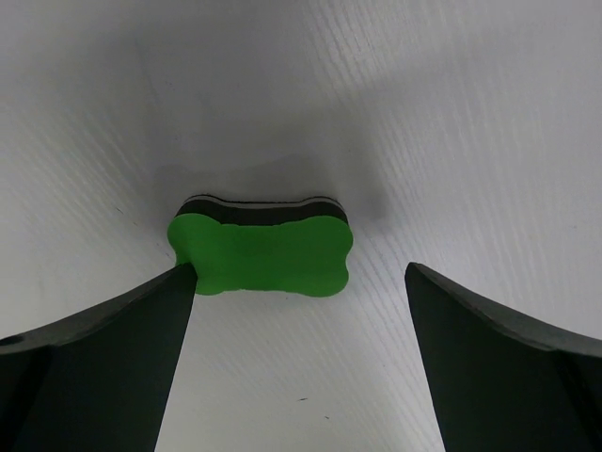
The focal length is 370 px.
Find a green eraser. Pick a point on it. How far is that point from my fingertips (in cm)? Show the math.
Where the fingertips would meet: at (298, 274), depth ≈ 14.9 cm
Green eraser: at (289, 247), depth ≈ 14.8 cm
Forward = object depth − fingertip depth = 14.8 − 14.9 = -0.1 cm
Right of the fingertips ≈ -0.4 cm
Down from the fingertips ≈ -1.1 cm
Distance = √(forward² + right² + down²) = √((-0.1)² + (-0.4)² + (-1.1)²) = 1.2 cm
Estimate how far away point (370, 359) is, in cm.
21.0
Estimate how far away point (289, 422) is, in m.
0.24
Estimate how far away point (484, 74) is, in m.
0.13
